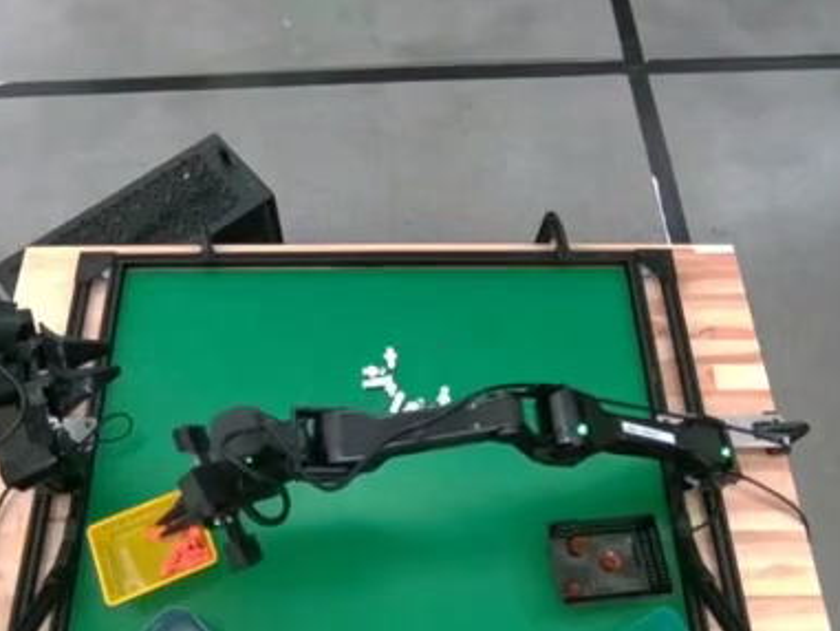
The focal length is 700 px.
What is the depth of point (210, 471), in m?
0.751
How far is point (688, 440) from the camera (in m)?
0.892
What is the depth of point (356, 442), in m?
0.754
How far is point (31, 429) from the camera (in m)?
0.651
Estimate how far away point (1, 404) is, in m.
0.701
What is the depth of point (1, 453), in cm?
89.1
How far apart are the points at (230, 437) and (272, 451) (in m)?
0.045
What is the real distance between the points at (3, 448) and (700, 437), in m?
0.890
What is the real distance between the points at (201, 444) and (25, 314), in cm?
23.8
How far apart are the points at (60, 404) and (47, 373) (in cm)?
4.0
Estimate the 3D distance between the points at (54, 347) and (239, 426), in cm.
22.0
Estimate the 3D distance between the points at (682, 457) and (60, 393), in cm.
74.2
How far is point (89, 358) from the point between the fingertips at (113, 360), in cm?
3.5
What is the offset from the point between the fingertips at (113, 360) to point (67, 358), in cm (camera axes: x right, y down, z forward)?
-5.3, -0.2, 0.8
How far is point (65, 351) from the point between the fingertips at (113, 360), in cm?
5.4
